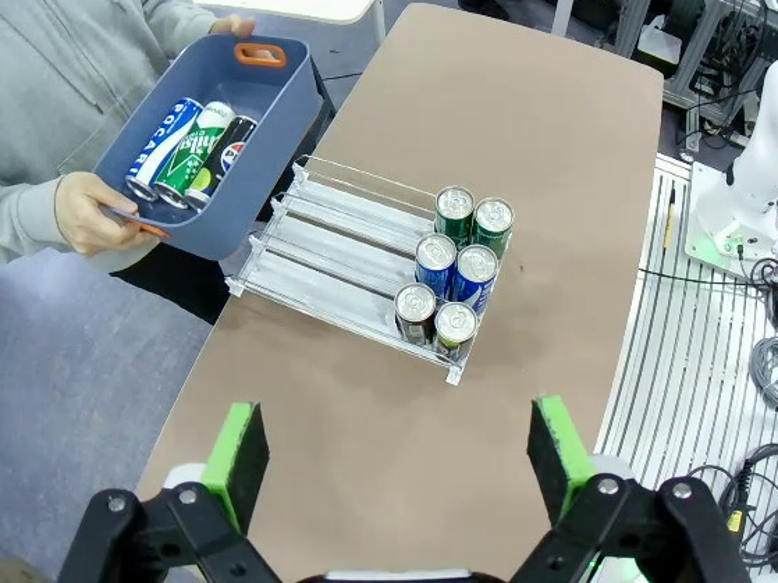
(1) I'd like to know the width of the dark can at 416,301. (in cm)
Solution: 4.6
